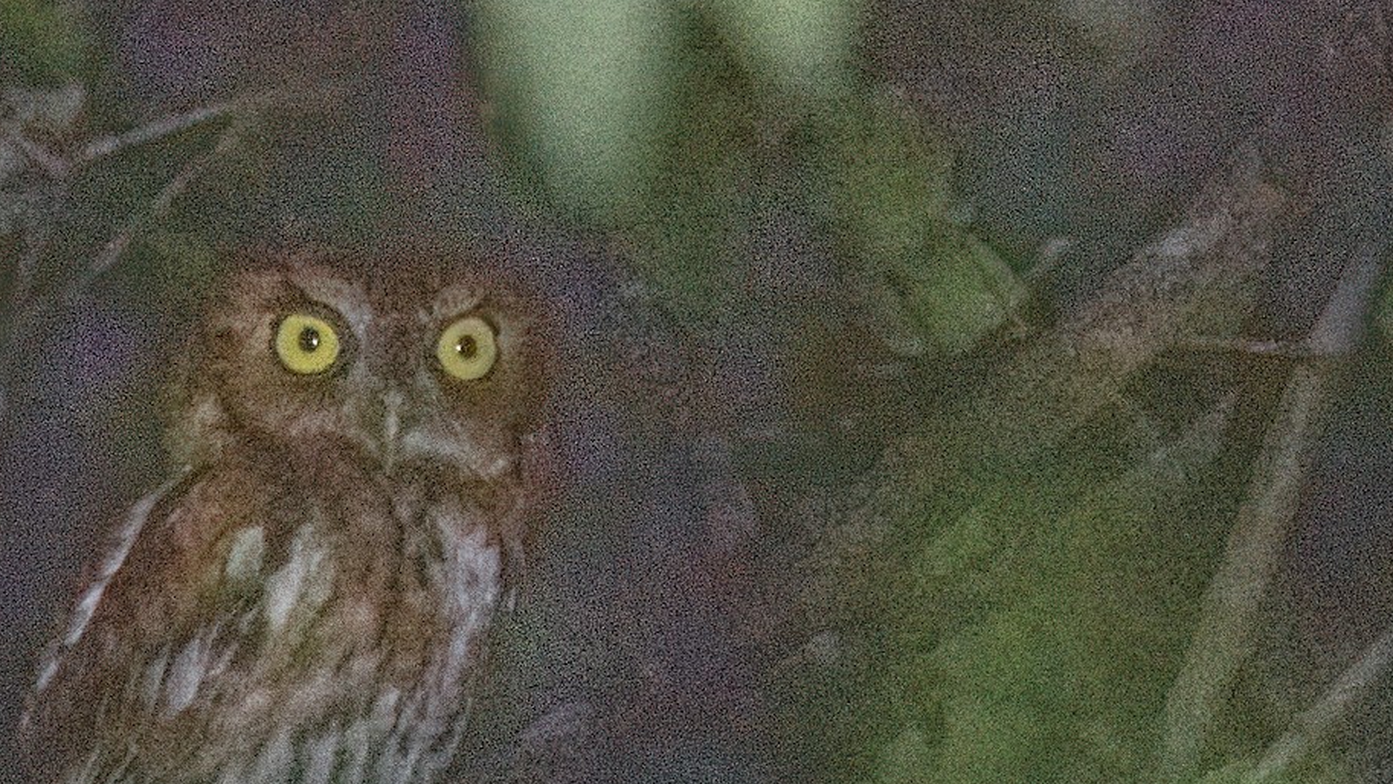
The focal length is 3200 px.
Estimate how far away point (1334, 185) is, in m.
0.647
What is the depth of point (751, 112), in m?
0.631
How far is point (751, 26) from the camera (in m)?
0.620
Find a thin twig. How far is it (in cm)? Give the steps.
Location: (1259, 526)
Opposite edges: (1167, 778), (1369, 247)
Span in the image = √((1369 − 1167)² + (778 − 247)²) = 568 px
Real span ≈ 11.5 cm
Depth = focal length × real span ÷ span in the image = 3200 × 11.5 ÷ 568 = 64.8 cm
